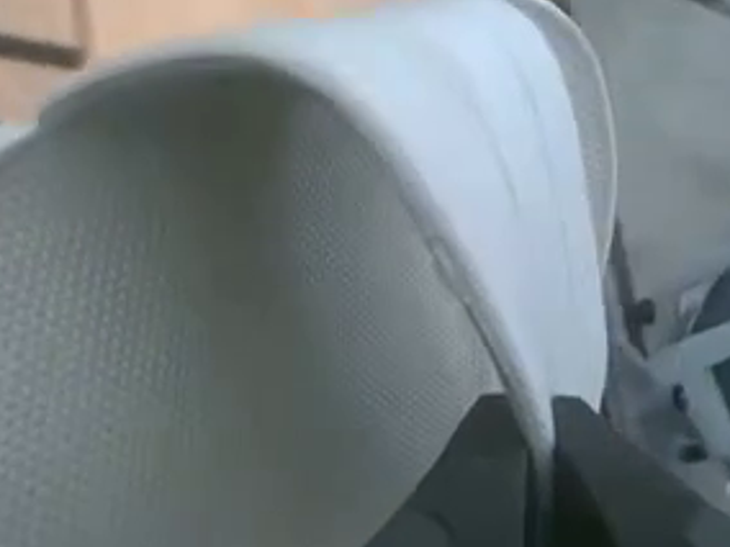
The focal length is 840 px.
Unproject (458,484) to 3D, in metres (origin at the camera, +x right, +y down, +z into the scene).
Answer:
(0.009, 0.020, 0.078)

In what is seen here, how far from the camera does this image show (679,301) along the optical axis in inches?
59.97

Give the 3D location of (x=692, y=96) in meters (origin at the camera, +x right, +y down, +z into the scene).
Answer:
(1.091, -0.590, 2.701)

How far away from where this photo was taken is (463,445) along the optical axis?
3.47 inches

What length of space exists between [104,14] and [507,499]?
1.514 ft

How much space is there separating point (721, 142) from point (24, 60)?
2.677 m

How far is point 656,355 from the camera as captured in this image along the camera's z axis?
1453mm

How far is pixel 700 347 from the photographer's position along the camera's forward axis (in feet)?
4.514

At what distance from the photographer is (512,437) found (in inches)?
3.58

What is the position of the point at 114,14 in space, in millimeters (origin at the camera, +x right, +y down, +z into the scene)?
(-136, -142, 484)

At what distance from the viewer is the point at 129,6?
1.609ft

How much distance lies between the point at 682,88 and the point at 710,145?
0.684 ft

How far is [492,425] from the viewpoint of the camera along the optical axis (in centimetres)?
9.5

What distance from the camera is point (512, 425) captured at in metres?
0.094

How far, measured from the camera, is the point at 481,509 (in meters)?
0.072
